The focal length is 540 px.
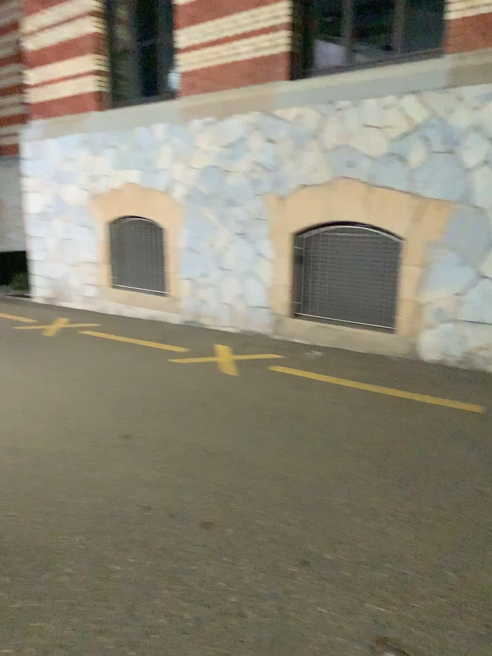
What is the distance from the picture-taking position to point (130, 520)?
2822mm

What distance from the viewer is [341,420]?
402cm

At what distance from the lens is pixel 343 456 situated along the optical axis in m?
3.45

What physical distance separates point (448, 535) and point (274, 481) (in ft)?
3.23

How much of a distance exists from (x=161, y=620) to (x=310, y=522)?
91 cm

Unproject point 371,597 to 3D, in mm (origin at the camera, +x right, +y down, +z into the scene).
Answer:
(515, 1124, 2215)

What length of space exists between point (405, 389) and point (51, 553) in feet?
10.1

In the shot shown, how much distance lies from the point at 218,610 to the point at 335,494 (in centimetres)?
104

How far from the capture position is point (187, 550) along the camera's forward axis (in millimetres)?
2561

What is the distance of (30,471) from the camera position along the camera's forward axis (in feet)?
11.1

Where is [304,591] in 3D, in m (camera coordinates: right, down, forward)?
(0.25, 1.13, 2.26)

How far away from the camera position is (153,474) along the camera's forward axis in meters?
3.31

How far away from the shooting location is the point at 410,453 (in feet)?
11.4

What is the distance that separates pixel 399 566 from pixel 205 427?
1.86 m

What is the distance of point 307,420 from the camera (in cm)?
403

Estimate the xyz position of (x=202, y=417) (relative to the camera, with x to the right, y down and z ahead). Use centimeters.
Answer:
(-32, 74, 414)

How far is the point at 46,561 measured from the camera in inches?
99.5
